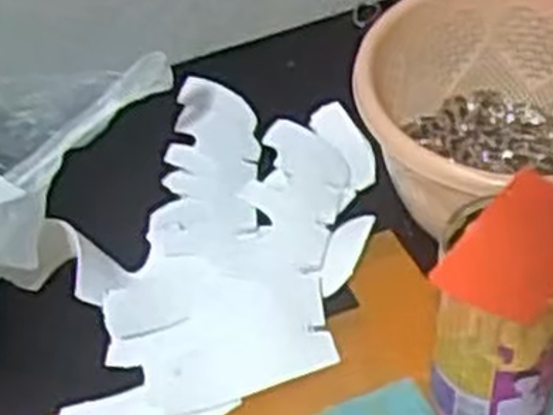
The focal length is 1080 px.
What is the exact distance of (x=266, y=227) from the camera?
0.63 m

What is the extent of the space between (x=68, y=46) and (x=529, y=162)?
29.9 cm

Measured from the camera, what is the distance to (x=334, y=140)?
0.67 metres

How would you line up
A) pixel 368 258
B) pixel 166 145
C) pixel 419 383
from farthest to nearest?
pixel 166 145 → pixel 368 258 → pixel 419 383

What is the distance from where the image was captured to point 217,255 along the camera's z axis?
2.022 ft

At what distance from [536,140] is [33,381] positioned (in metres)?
0.32

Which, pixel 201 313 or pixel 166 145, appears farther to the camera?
pixel 166 145

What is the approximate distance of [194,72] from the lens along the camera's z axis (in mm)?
716

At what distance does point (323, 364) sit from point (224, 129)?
0.602 ft

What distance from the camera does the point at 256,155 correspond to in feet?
2.21

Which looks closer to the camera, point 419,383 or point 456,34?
point 419,383

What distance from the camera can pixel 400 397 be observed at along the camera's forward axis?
0.55 m

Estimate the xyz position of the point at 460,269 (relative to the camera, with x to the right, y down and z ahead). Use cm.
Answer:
(7.8, 2.7, 45.5)

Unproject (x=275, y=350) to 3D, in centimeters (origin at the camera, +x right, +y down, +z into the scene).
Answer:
(-0.1, 7.6, 57.7)

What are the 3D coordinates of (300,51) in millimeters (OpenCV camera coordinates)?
(16, -105, 730)

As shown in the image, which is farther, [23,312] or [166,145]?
[166,145]

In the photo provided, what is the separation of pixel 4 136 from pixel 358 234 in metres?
0.21

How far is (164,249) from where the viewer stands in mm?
623

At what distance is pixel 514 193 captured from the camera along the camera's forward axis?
0.48 m

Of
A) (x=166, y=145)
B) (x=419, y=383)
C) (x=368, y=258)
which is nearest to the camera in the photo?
(x=419, y=383)

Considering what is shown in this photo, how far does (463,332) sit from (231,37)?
0.33 metres

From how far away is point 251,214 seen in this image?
2.075 ft

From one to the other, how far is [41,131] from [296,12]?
212 mm
